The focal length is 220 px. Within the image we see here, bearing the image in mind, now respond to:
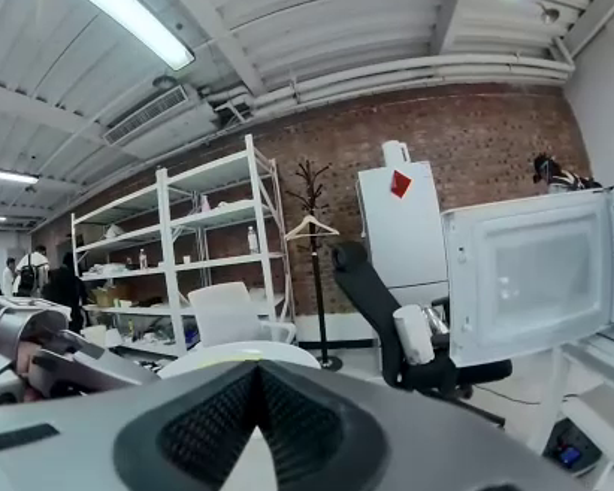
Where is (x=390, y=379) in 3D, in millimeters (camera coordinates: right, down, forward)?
(366, 555, 860)

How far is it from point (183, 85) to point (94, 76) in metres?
0.801

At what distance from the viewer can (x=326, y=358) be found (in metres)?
1.643

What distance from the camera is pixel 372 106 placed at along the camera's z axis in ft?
6.391

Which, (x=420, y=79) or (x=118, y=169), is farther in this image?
(x=118, y=169)

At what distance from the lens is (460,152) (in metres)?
1.796

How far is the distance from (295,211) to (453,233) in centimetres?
185.4

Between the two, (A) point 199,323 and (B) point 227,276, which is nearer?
(A) point 199,323

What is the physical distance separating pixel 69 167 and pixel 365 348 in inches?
169.21

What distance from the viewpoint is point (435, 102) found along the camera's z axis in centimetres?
182.9

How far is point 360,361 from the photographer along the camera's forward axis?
165.0 cm

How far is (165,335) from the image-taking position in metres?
1.990

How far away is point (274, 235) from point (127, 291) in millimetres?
1834

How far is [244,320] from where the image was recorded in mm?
1338

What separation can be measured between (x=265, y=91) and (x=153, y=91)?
1.104m

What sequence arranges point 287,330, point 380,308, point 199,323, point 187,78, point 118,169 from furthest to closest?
point 118,169 → point 187,78 → point 287,330 → point 199,323 → point 380,308

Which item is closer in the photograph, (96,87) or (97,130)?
(96,87)

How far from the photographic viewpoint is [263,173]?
2015 millimetres

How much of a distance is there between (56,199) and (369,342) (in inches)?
206.93

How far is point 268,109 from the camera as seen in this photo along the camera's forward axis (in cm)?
187.4

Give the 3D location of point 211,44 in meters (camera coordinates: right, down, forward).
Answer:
(-0.603, -1.431, 1.158)

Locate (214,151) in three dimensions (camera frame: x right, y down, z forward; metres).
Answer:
(-1.003, -1.064, 2.245)

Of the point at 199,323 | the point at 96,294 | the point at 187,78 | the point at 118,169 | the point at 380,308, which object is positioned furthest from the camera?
the point at 118,169
